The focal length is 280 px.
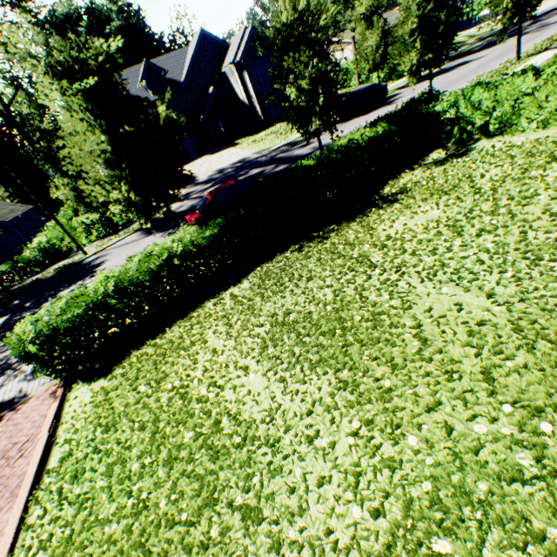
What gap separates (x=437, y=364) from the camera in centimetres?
322

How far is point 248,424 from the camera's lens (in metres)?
3.75

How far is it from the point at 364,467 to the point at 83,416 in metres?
6.01

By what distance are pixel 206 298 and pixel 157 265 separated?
159 cm

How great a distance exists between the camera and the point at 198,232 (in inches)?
312

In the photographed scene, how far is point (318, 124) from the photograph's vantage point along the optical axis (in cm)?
1129

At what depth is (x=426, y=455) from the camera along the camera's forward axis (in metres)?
2.52

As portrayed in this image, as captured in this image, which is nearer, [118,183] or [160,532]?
[160,532]

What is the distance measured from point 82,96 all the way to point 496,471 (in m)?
10.5

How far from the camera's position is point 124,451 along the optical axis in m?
4.29

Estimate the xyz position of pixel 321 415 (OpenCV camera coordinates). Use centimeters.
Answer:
(53, 169, 342)

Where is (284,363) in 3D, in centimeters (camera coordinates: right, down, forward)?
(9, 137, 448)

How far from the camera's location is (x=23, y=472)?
5094 mm

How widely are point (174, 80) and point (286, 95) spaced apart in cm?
3074

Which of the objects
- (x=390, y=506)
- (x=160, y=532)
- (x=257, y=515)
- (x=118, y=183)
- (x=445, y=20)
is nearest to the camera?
(x=390, y=506)

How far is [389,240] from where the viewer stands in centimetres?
621

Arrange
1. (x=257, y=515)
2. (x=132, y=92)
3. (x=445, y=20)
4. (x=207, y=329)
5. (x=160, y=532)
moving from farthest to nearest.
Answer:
(x=132, y=92) > (x=445, y=20) > (x=207, y=329) > (x=160, y=532) > (x=257, y=515)

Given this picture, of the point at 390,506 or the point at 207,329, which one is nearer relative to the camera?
the point at 390,506

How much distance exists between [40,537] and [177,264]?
6.02 m

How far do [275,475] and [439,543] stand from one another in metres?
1.65

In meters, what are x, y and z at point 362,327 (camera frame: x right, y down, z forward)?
(1.31, 0.77, 4.35)

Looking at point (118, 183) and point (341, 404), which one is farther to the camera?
point (118, 183)

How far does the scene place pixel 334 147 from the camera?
10.2m
